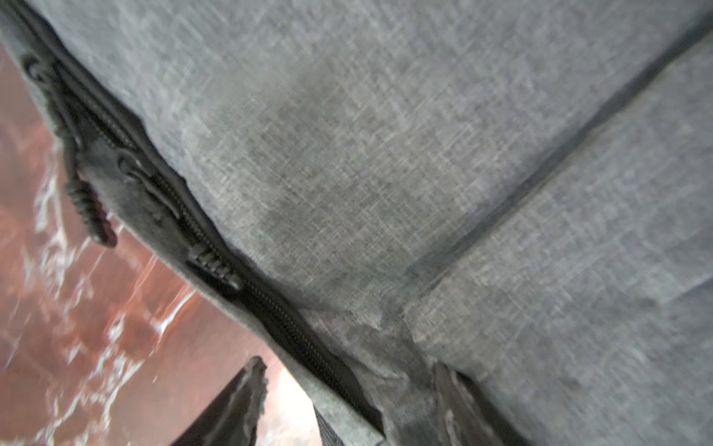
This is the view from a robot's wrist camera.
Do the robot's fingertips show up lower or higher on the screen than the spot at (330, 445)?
Higher
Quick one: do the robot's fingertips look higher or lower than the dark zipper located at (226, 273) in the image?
Lower
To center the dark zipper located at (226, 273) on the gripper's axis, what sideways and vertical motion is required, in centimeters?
Left by 5.0cm, then up by 2.6cm
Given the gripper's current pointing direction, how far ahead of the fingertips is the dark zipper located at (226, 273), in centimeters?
Approx. 1.9cm
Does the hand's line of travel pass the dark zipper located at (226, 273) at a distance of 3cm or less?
No
